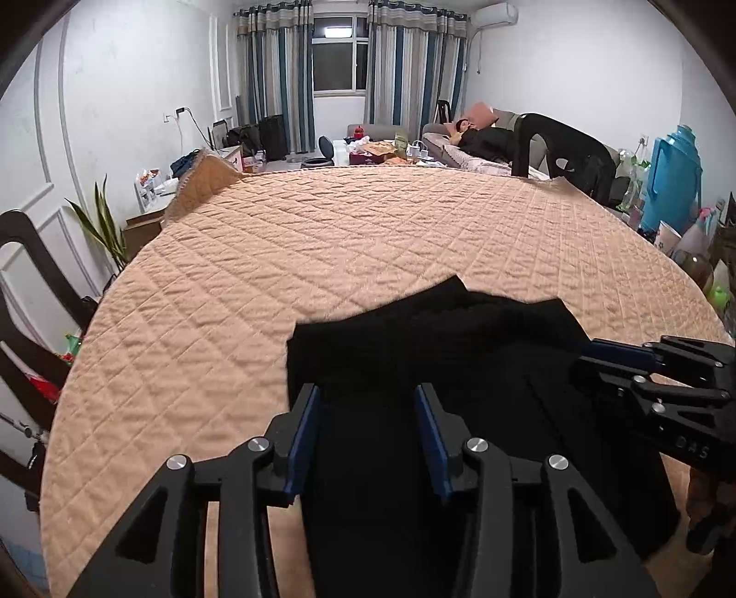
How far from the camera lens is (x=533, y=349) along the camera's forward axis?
0.153 metres

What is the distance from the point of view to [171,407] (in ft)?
0.473

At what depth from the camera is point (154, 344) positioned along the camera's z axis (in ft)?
0.586

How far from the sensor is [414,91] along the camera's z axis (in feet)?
10.180

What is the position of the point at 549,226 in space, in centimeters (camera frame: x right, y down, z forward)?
(28.4, -13.8, 34.8)

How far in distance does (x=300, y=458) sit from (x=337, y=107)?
4384 mm

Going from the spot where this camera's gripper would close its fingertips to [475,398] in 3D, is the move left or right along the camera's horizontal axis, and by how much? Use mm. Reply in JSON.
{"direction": "right", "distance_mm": 57}

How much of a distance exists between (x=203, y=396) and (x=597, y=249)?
51.2cm

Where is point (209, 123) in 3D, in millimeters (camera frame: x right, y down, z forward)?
(-1681, -2117, 2216)

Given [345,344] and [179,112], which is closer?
[345,344]

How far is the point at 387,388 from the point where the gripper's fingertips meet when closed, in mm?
11

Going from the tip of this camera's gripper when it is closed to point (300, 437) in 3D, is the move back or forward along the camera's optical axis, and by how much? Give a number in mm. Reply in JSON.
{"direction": "back", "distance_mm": 47}

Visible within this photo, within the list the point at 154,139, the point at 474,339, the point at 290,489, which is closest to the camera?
the point at 290,489

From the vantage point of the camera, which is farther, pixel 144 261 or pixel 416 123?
pixel 416 123

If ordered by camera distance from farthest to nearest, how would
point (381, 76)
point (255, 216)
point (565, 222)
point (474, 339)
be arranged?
point (381, 76)
point (565, 222)
point (255, 216)
point (474, 339)

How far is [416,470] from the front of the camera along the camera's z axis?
0.105 metres

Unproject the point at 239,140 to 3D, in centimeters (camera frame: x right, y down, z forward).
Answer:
(-146.1, -207.4, 264.1)

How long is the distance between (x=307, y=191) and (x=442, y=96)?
14.225 ft

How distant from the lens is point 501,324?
0.526ft

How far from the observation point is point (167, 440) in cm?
12.8

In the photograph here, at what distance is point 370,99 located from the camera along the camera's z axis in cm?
318.7

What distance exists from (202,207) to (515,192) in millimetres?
540

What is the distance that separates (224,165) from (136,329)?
0.341 m

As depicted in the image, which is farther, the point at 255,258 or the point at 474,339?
the point at 255,258

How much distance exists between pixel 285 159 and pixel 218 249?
372.8 centimetres

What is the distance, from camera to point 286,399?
156 mm

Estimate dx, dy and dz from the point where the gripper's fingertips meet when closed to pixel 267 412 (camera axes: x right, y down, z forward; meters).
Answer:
(-0.055, 0.020, 0.019)
